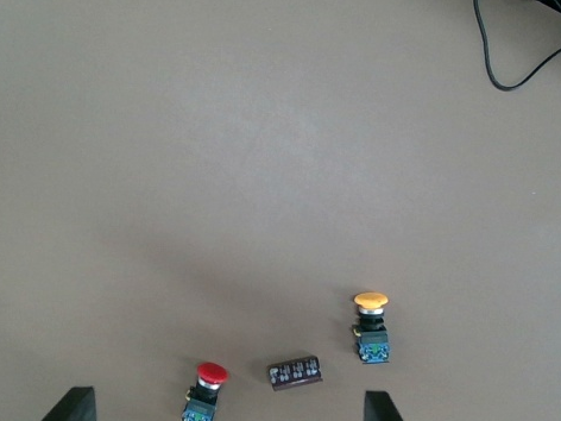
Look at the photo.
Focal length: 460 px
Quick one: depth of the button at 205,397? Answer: 53.9 cm
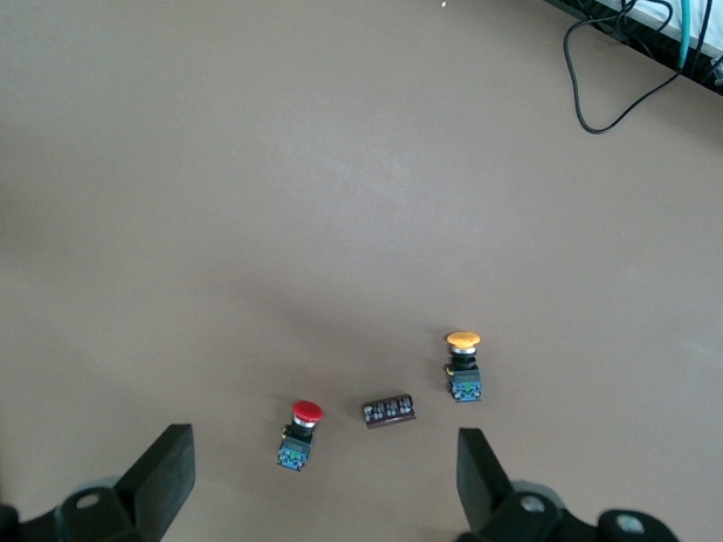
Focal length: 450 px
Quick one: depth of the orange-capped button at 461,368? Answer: 54.4 cm
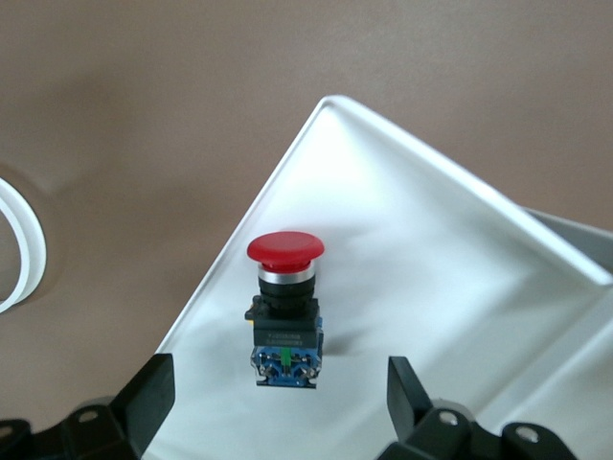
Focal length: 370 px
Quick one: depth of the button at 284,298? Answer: 18.3 cm
